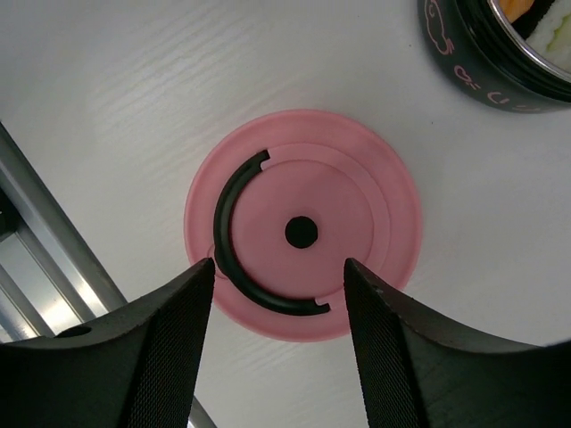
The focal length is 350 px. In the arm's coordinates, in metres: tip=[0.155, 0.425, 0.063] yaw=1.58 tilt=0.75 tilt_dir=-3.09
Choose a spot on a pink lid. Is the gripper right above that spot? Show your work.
Pink lid: pixel (302, 192)
Going straight down, the gripper lands at: (280, 247)
Offset right in the image: about 0.011 m
Offset up in the image: about 0.029 m
Image right, in the arm's axes = (cos(yaw), sin(yaw)) = (cos(1.58), sin(1.58)) = (-0.009, 1.000)
Image up, in the arm's axes = (-sin(yaw), cos(yaw)) = (-1.000, -0.009)
Move = offset right * image right + offset up * image up = 0.011 * (-0.009, 1.000) + 0.029 * (-1.000, -0.009) = (-0.029, 0.011) m
Goal = tip + move = (0.155, 0.425) + (-0.029, 0.011) = (0.126, 0.436) m
Length of the move = sqrt((-0.029)^2 + 0.011^2) = 0.031 m
Lined up (within 0.02 m)? 0.031 >= 0.02, so no
